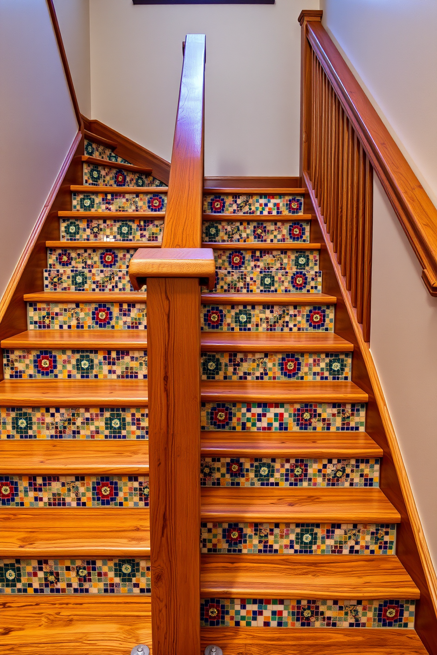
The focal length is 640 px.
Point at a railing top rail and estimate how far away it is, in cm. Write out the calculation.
Location: (188, 152)
Endpoints: (180, 246), (196, 34)
Size in the image = √((196 − 180)² + (246 − 34)²) = 213 px
Physical size ≈ 85.0 cm
Distance from the camera = focal length × physical size ÷ size in the image = 640 × 85.0 ÷ 213 = 255.4 cm
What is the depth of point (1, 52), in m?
3.12
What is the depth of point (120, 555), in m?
2.40
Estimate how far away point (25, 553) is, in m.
2.40
